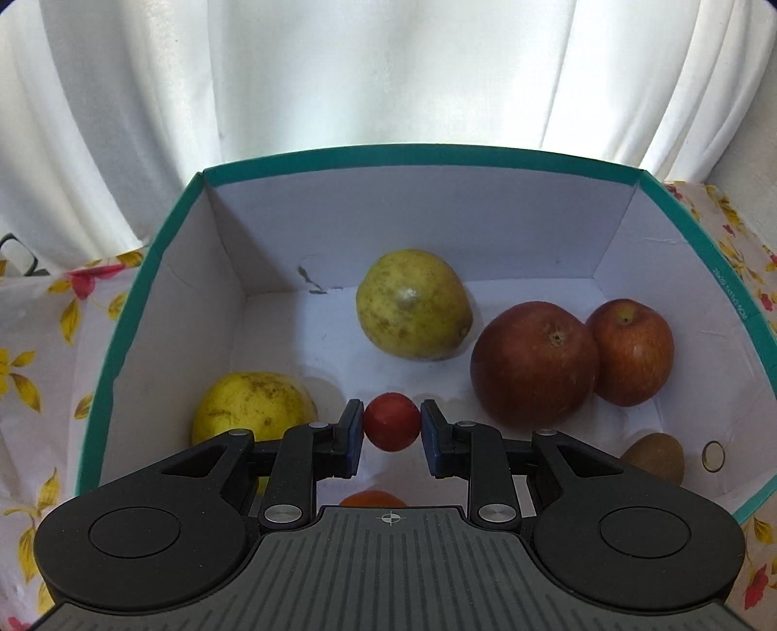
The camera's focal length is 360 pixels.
Question: I'm wondering whether the red cherry tomato at [392, 417] is less wide than 5.1 cm. Answer yes or no.
Answer: yes

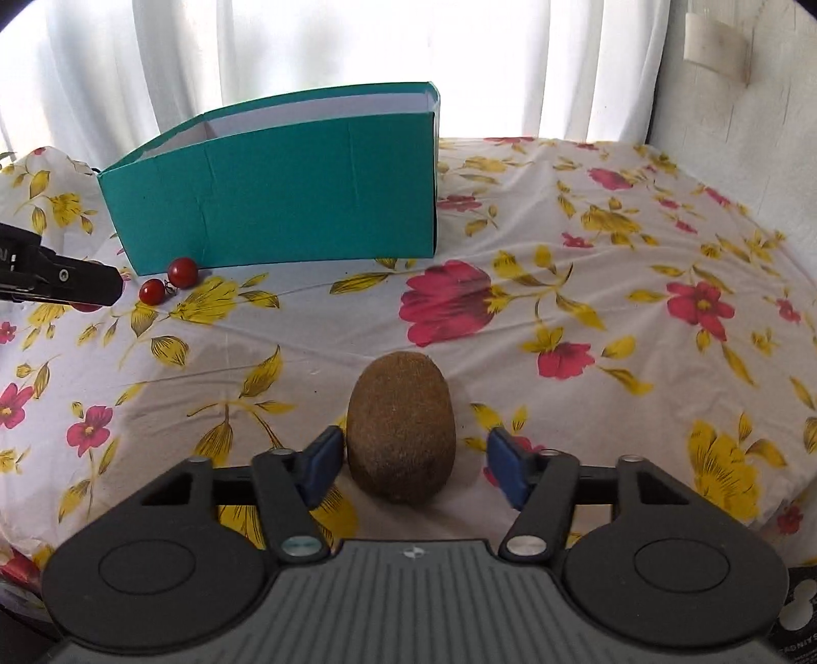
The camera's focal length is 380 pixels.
Question: I'm wondering whether the brown kiwi is less wide than 10 cm. Answer yes or no.
Answer: yes

